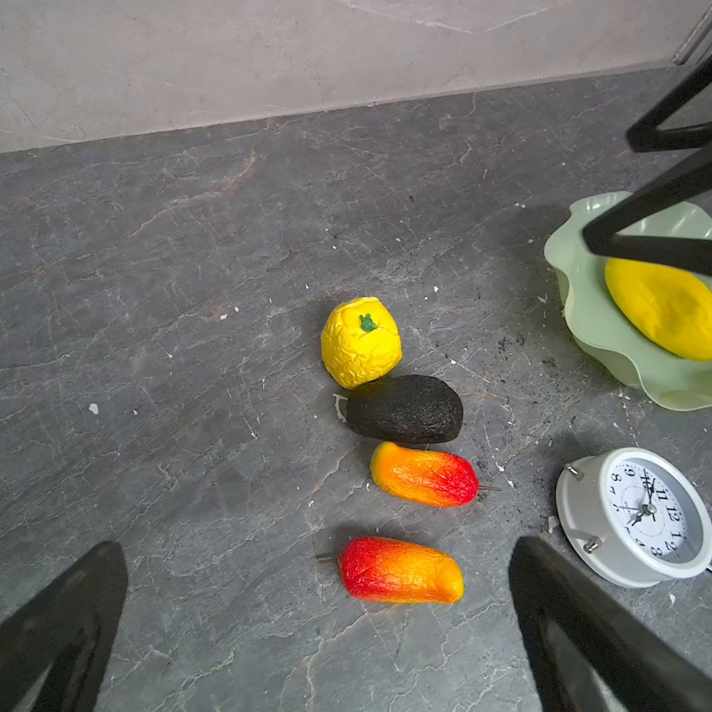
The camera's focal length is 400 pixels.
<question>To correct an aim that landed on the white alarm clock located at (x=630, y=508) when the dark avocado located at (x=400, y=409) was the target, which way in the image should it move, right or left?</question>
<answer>left</answer>
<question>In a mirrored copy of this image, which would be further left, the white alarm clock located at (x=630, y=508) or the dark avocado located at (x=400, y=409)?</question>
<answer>the white alarm clock</answer>
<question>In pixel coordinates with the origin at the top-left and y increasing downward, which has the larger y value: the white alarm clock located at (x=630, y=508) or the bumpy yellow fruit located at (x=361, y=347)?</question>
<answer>the white alarm clock</answer>
